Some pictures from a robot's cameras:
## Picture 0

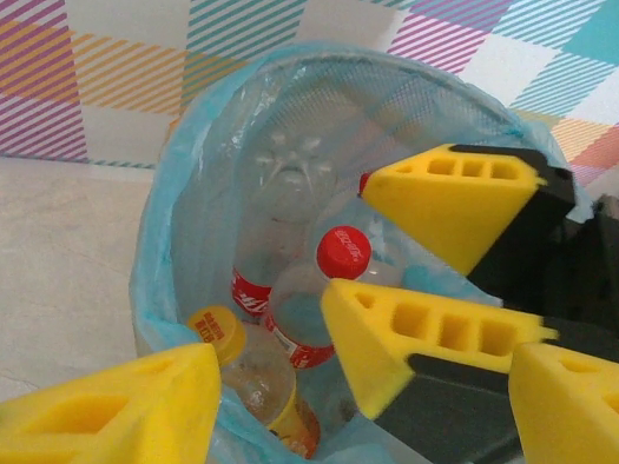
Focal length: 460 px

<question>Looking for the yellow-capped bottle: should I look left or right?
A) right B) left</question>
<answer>B) left</answer>
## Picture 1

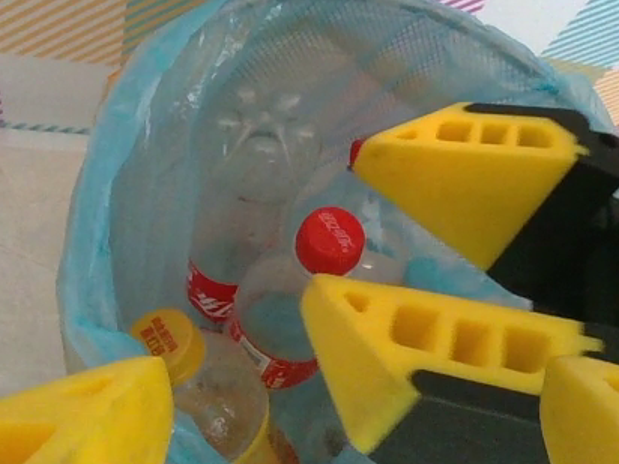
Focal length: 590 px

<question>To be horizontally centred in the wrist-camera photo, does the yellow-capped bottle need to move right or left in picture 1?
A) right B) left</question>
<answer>A) right</answer>
